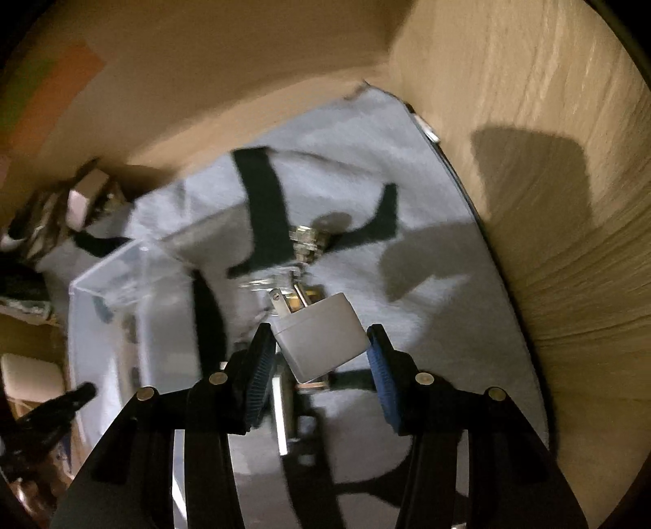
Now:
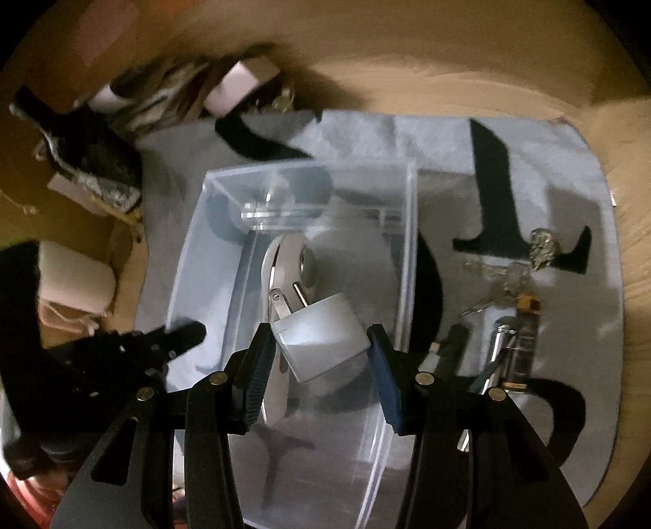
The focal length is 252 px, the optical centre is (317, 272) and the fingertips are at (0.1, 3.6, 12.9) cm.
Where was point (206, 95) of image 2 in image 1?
[65, 218]
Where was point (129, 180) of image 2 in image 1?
[41, 296]
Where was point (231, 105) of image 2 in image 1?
[81, 219]
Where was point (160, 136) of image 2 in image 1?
[47, 259]
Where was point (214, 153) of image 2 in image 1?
[83, 260]
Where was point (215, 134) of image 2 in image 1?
[77, 247]
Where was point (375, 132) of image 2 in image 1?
[170, 202]
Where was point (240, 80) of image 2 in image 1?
[77, 200]
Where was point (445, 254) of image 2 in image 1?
[221, 285]
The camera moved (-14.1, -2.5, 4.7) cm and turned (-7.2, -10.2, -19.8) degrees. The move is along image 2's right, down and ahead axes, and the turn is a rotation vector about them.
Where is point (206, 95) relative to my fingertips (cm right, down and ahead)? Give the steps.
Same point in image 1: (65, 218)
Lens distortion: too large to triangulate
Depth by eye ≈ 19.2 cm
Right of the camera ≈ -11.5 cm
Down from the camera ≈ -18.1 cm
From the fingertips = (right, down, depth) - fingertips = (-11.5, -18.1, 19.2) - (0.1, 3.6, 12.9) = (-11.6, -21.7, 6.3) cm
Would the fingertips close on that exact spot? no
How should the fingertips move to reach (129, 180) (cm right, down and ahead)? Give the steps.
Same point in image 1: (41, 296)
Lens distortion: too large to triangulate
Depth by eye ≈ 19.6 cm
Right of the camera ≈ -19.7 cm
Down from the camera ≈ -9.6 cm
From the fingertips = (right, down, depth) - fingertips = (-19.7, -9.6, 19.6) - (0.1, 3.6, 12.9) = (-19.8, -13.2, 6.7) cm
Would the fingertips close on that exact spot? no
